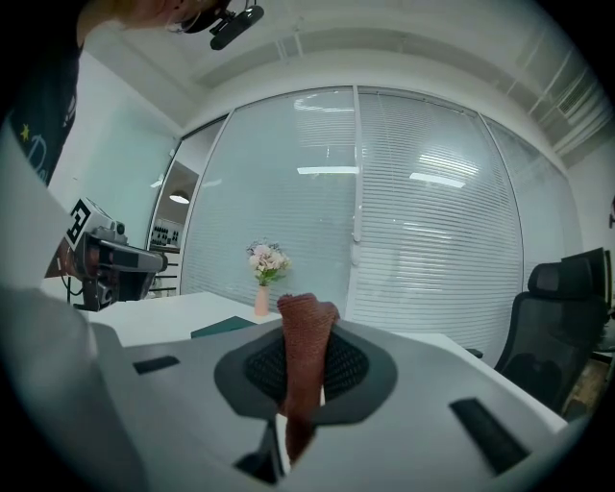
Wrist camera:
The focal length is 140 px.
I need to know if the surface at column 283, row 347 is closer than 7 inches to the camera. Write 1 for yes and 0 for no.
1
Hey, which is nearer the camera, the cloth located at column 306, row 365 or the box located at column 222, row 329? Answer in a sentence.
From the camera's viewpoint, the closer of the cloth located at column 306, row 365 and the box located at column 222, row 329 is the cloth.
Identify whichever of the surface at column 199, row 267 and the surface at column 405, row 333 lies farther from the camera. Answer in a sentence.
Between the surface at column 199, row 267 and the surface at column 405, row 333, the more distant from the lens is the surface at column 199, row 267.
Straight-line distance, the box located at column 222, row 329 to the cloth located at column 306, row 365? Answer in a sentence.
The distance from the box located at column 222, row 329 to the cloth located at column 306, row 365 is 12.6 inches.
At what distance from the camera does the surface at column 382, row 216 appear? Answer in a sentence.
The camera sees the surface at column 382, row 216 at a depth of 23.1 inches.
